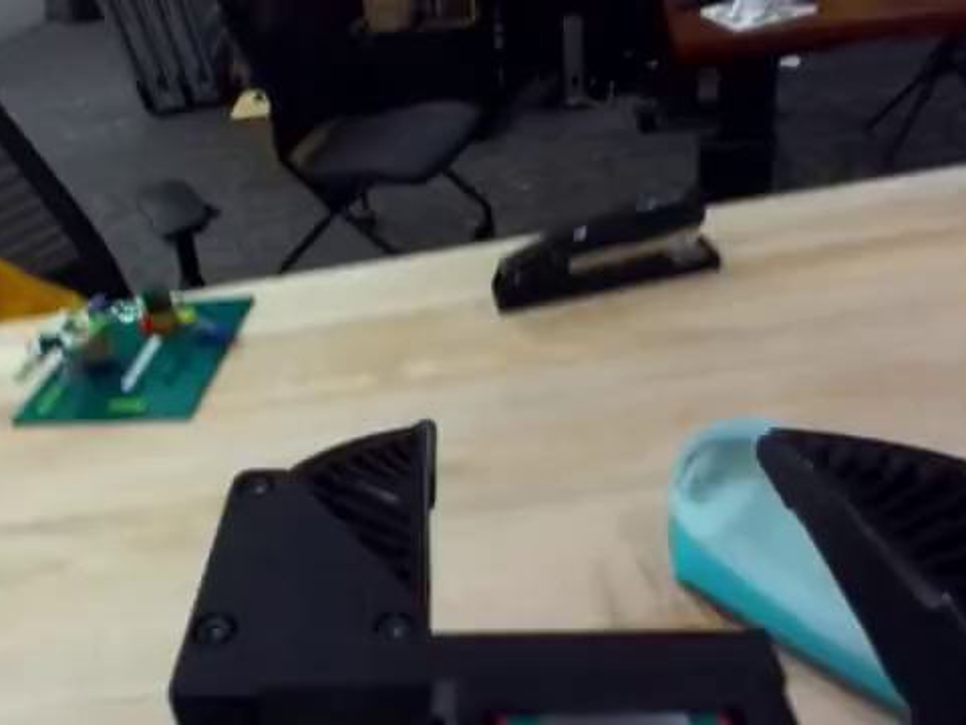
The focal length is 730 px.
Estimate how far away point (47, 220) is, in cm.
143.4
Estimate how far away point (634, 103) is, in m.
2.607
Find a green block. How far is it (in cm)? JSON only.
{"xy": [77, 395], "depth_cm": 58.3}
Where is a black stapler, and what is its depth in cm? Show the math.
Location: (636, 244)
Opposite edges: (497, 270), (698, 230)
Apparent size = sqrt((698 - 497)^2 + (270 - 230)^2) = 205 px
Physical size ≈ 16.1 cm
Depth = focal length * physical size / apparent size = 730 * 16.1 / 205 = 57.3 cm
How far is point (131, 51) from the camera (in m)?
3.246
